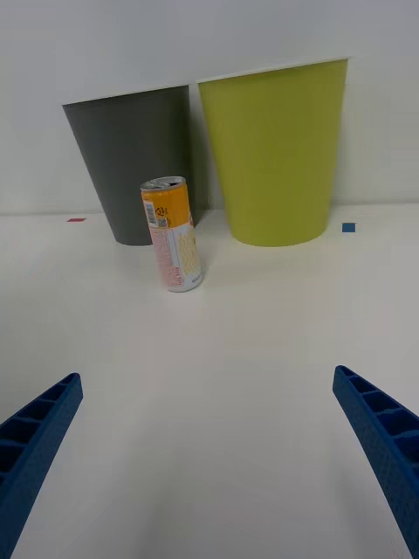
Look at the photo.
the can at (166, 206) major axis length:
140 mm
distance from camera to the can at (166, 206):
375 mm
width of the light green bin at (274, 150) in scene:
165 mm
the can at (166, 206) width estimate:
51 mm
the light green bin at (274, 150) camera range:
429 mm
